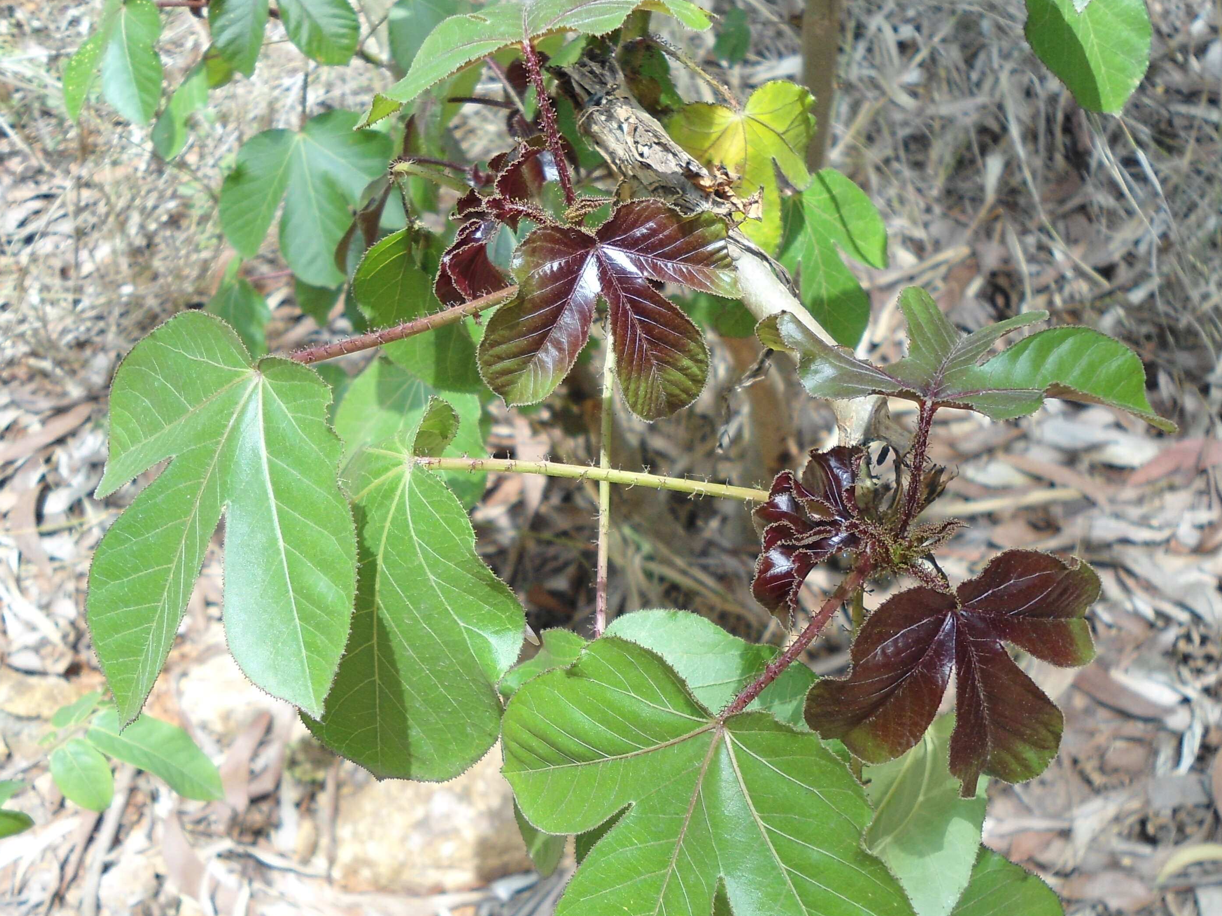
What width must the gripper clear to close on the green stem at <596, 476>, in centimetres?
~0.3 centimetres
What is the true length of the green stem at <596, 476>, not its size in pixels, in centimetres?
~10.9 centimetres
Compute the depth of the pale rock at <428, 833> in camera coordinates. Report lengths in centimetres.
~90.8 centimetres
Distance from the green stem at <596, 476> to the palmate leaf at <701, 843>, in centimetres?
~11.5 centimetres
